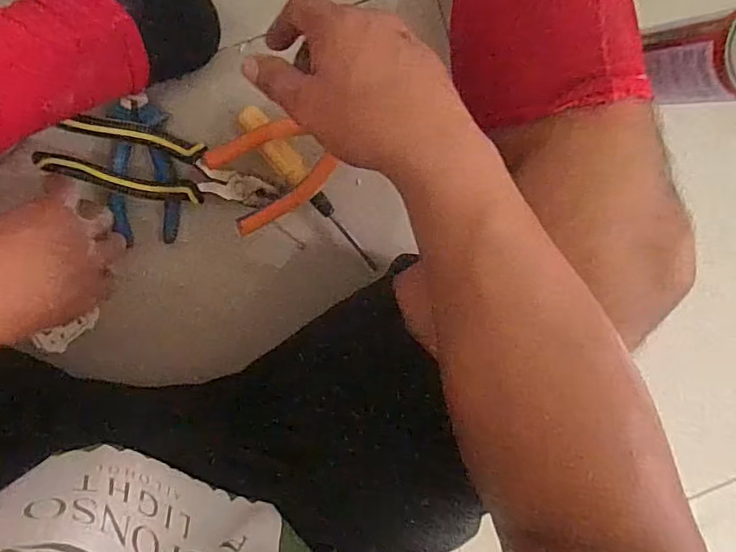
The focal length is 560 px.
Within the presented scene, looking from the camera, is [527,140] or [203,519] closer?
[203,519]

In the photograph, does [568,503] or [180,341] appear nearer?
[568,503]

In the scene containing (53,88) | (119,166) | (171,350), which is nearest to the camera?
(53,88)

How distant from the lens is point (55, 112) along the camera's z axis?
0.33 metres

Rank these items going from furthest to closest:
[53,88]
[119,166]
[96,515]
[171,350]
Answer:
1. [171,350]
2. [119,166]
3. [53,88]
4. [96,515]

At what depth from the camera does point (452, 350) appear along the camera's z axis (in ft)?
1.05

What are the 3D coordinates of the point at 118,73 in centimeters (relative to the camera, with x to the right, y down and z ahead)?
(-17.3, -14.1, 35.3)

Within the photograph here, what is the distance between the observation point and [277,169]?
0.46 metres

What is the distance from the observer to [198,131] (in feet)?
1.48

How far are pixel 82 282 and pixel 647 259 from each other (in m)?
0.35

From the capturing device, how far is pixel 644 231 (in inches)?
13.84

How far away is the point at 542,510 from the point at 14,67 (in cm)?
37.5

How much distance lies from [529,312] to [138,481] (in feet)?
0.75

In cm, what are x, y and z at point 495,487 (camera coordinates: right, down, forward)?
(6.2, 10.5, 31.1)

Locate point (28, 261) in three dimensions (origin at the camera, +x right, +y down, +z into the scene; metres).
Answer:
(-0.197, -0.008, 0.300)

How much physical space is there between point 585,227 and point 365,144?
145mm

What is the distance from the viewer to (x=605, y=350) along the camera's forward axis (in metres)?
0.30

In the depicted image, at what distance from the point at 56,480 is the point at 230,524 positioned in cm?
10.4

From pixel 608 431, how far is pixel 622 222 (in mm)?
126

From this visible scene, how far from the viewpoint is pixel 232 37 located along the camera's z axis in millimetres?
445

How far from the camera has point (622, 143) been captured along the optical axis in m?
0.36

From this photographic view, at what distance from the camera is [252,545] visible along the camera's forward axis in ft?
1.09

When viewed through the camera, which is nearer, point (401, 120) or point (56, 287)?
point (401, 120)
